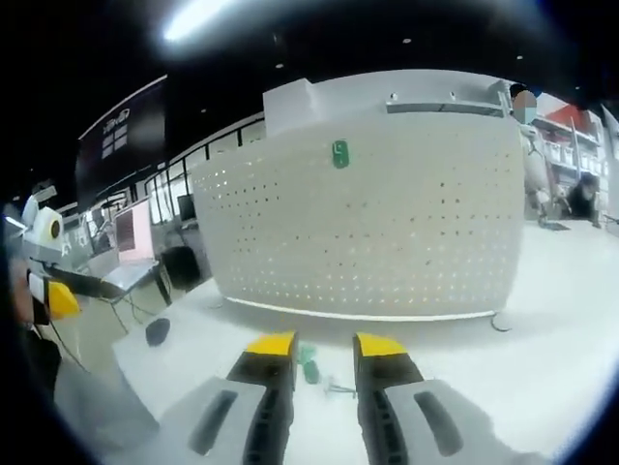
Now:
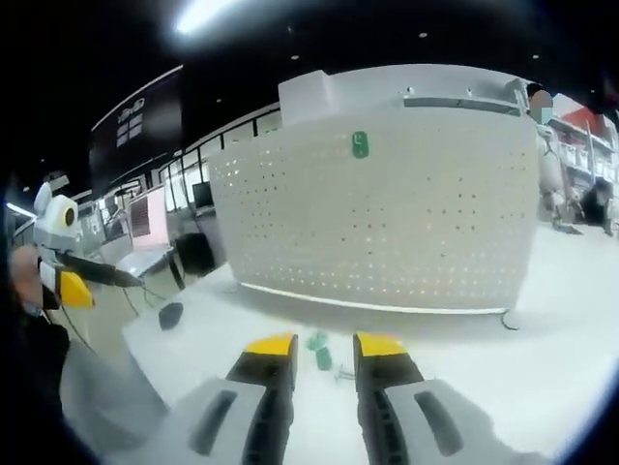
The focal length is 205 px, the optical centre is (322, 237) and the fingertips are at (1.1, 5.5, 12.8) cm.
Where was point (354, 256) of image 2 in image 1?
[339, 267]
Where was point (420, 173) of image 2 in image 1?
[404, 180]
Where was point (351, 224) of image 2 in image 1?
[335, 235]
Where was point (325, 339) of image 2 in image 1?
[312, 353]
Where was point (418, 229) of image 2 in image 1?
[403, 236]
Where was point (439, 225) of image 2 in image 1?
[425, 231]
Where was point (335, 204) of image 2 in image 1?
[318, 215]
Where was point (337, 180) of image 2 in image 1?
[319, 190]
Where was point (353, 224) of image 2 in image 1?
[337, 234]
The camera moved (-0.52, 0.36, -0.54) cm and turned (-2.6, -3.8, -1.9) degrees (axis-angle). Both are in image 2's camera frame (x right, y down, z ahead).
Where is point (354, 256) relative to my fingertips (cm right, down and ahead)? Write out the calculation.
Same point in image 1: (339, 267)
Lens distortion: small
With the camera's turn undone = (339, 267) rotated by (2.6, 3.8, 1.9) degrees = (352, 259)
Parallax in y = 259 − 256 = 3 px, too small to triangulate
Depth by eye ≈ 37.8 cm
Right of the camera = (x − centre x) × depth / focal length = (354 − 322) × 37.8 / 205 = 5.9 cm
Down from the camera = (y − centre y) × depth / focal length = (256 − 237) × 37.8 / 205 = 3.5 cm
Offset = (right, down, depth) − fingertips = (5.9, 3.5, 37.8) − (1.1, 5.5, 12.8) = (4.8, -2.0, 25.0) cm
Would closing now pinch that exact spot? no
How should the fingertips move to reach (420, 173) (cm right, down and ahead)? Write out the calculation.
Same point in image 1: (404, 180)
Lens distortion: too large to triangulate
Depth by eye ≈ 28.3 cm
Right of the camera ≈ 15.2 cm
Down from the camera ≈ -10.0 cm
Offset = (right, down, depth) − fingertips = (15.2, -10.0, 28.3) − (1.1, 5.5, 12.8) = (14.1, -15.5, 15.5) cm
Would closing now pinch that exact spot? no
